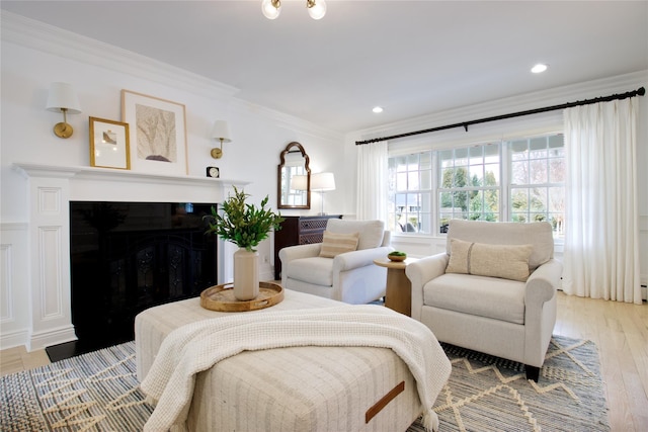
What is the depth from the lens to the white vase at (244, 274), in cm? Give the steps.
Edge pixels: (245, 248), (244, 301)
Real size across the view ≈ 29.4 cm
Apparent size = √((245 - 244)² + (301 - 248)²) = 53 px
Focal length ≈ 320 px
Distance from the camera = focal length × real size / apparent size = 320 × 29.4 / 53 = 177.5 cm
